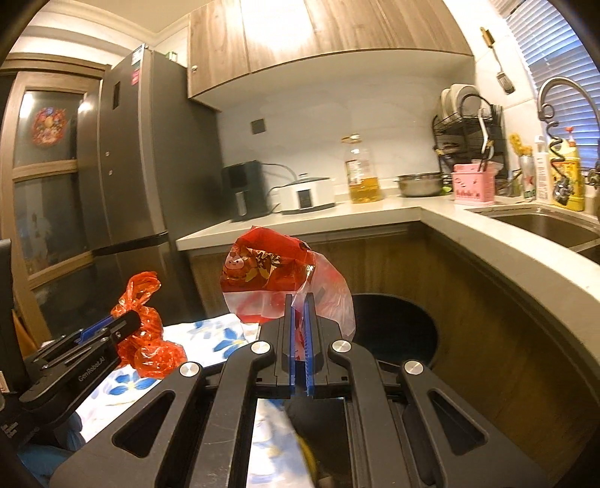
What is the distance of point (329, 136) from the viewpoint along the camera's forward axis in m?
1.210

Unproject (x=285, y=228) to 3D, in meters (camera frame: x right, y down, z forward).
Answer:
(-0.047, -0.060, 0.809)

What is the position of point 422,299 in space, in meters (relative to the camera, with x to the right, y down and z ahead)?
(0.463, 0.200, 0.761)

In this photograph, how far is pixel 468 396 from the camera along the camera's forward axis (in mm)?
329

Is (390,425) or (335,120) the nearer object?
(390,425)

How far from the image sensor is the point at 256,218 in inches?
43.82

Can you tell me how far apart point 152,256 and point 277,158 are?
0.871m

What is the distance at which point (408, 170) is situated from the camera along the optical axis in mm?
1168

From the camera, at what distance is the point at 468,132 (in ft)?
2.588

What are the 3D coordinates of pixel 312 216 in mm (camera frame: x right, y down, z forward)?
(50, -104, 834)

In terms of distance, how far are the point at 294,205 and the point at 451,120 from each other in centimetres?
89.6

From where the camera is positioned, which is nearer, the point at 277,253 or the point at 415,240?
the point at 277,253

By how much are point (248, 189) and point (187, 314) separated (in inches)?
26.54

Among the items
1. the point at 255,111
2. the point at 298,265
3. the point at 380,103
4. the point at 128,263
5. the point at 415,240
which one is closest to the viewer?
the point at 298,265

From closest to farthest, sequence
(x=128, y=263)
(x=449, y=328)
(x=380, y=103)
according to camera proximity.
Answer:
(x=449, y=328)
(x=128, y=263)
(x=380, y=103)

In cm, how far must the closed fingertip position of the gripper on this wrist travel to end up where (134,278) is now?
18.1

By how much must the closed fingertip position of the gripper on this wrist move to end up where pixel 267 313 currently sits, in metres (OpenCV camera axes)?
(-0.020, 0.005, 0.010)

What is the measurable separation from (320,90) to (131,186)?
1.123 m

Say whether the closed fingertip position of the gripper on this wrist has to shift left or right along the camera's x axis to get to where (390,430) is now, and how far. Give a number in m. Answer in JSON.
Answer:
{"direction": "right", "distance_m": 0.023}

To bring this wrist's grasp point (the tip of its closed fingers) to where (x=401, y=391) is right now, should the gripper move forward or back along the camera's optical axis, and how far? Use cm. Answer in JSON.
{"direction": "back", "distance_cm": 6.6}

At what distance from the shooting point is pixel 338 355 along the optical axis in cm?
7.7

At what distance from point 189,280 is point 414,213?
0.956 metres

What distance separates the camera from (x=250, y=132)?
1291mm

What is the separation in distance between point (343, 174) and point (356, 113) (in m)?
0.382

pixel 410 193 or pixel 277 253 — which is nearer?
pixel 277 253

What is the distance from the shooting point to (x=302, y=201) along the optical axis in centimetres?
100.8

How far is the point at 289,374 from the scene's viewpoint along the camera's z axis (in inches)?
2.93
